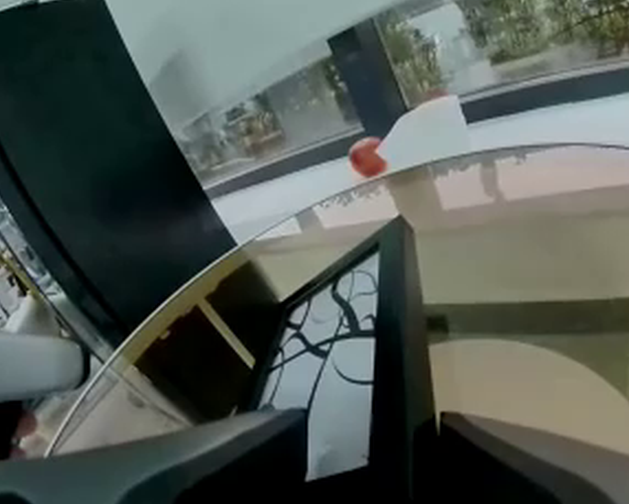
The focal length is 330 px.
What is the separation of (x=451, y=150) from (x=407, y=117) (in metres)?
0.094

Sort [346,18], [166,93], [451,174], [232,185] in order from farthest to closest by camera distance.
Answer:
1. [232,185]
2. [166,93]
3. [346,18]
4. [451,174]

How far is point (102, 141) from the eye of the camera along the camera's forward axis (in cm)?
64.4

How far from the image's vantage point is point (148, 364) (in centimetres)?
37.2

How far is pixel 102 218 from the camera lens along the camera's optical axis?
0.640 meters

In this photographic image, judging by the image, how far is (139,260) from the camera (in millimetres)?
696

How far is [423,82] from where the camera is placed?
771 mm

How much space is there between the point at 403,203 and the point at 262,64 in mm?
562

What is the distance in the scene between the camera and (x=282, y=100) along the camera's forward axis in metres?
1.055

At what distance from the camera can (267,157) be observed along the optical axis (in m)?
1.164

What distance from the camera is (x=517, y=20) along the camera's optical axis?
0.578 metres

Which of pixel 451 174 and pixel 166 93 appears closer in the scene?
pixel 451 174

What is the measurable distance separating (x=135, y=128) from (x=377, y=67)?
55.4cm

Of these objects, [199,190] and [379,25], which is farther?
[199,190]

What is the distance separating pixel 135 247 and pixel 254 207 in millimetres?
315

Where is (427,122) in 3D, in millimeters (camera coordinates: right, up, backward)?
(183, 219, -514)

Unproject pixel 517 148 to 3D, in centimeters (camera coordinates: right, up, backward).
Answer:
(21.0, 11.1, -30.1)

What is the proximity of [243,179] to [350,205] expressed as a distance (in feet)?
2.710

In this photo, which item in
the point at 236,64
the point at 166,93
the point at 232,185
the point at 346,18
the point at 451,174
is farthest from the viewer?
the point at 232,185

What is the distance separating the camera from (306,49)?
2.210 feet

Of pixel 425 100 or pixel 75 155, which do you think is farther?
pixel 425 100

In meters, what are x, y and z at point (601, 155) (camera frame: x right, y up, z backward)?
(0.258, 0.092, -0.230)

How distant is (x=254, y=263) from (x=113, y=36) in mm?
667
